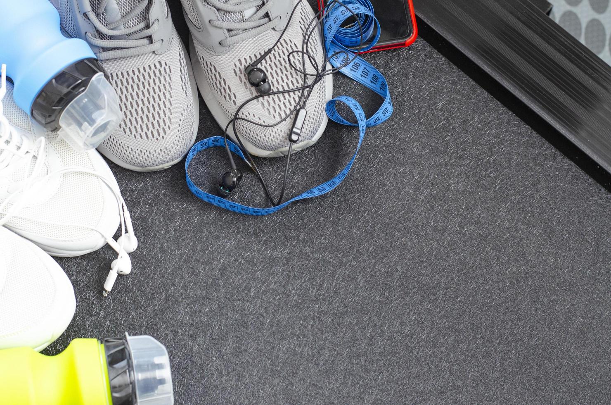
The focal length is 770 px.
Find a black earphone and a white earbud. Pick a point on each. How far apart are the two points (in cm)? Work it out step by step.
Black earphone: pixel (230, 179), depth ≈ 64.4 cm
White earbud: pixel (128, 235), depth ≈ 63.9 cm
Offset across the image ≈ 9.6 cm
Depth offset = 64.4 − 63.9 = 0.5 cm
Distance = √(offset across the image² + depth offset²) = √(9.6² + 0.5²) = 9.6 cm
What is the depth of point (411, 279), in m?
0.67
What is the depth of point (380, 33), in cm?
69.3
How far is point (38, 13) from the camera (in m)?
0.57
